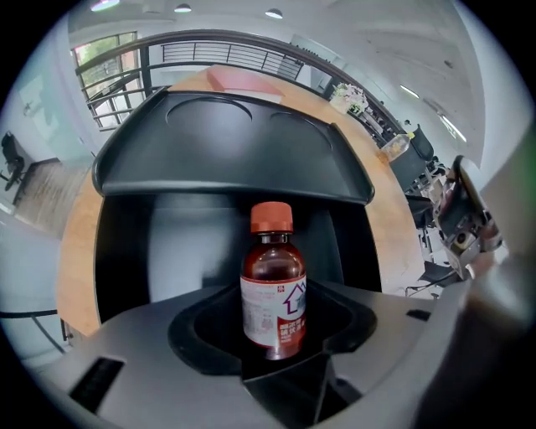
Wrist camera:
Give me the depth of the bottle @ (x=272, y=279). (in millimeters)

Its depth is about 58 millimeters.

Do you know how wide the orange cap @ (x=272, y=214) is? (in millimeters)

It's about 15 millimeters across.

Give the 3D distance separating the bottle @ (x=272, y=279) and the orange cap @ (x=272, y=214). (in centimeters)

Looks like 3 centimeters.

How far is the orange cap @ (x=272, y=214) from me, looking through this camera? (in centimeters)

I'd estimate 6 centimeters.

